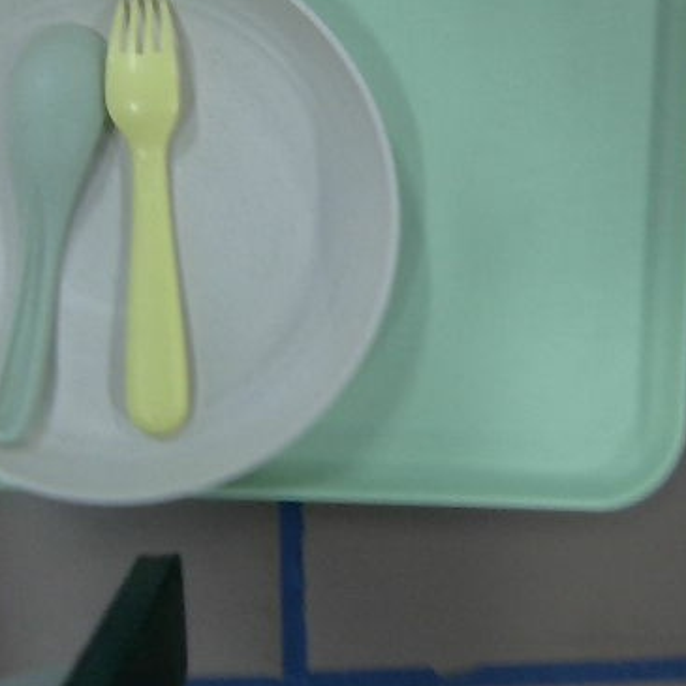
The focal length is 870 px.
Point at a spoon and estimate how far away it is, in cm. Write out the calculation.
Position in the image: (55, 108)
Edges: (30, 431), (63, 25)
Size in the image = √((63 − 30)² + (431 − 25)²) = 407 px
Real size ≈ 15.0 cm
Depth = focal length × real size ÷ size in the image = 870 × 15.0 ÷ 407 = 32.1 cm
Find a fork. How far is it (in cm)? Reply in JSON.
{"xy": [141, 47], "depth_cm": 32.5}
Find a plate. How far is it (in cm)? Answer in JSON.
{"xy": [280, 164], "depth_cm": 33.1}
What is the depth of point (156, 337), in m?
0.328
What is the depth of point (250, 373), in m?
0.333
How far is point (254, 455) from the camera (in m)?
0.323
